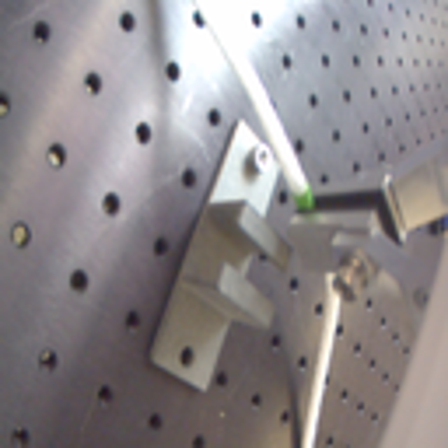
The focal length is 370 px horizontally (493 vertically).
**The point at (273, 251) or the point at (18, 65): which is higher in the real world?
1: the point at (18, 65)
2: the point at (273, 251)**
2: the point at (273, 251)

